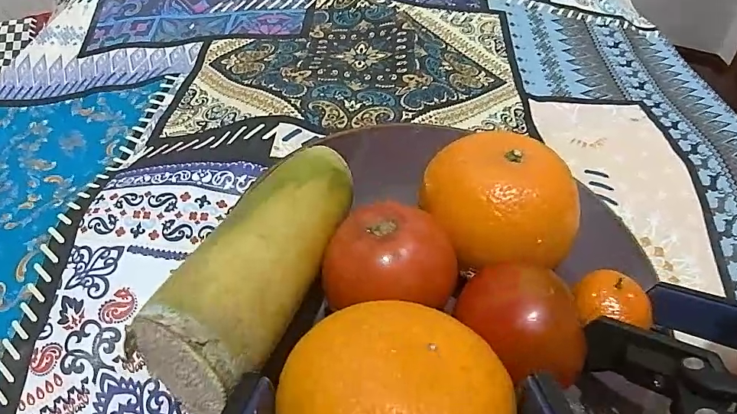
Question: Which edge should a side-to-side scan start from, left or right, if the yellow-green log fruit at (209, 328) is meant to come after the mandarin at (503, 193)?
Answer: Right.

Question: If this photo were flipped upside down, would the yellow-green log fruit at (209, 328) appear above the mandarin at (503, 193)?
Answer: Yes.

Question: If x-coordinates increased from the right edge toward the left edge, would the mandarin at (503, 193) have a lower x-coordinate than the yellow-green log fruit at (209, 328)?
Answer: Yes.

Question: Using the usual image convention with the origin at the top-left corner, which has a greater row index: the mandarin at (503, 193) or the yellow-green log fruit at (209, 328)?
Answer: The yellow-green log fruit.

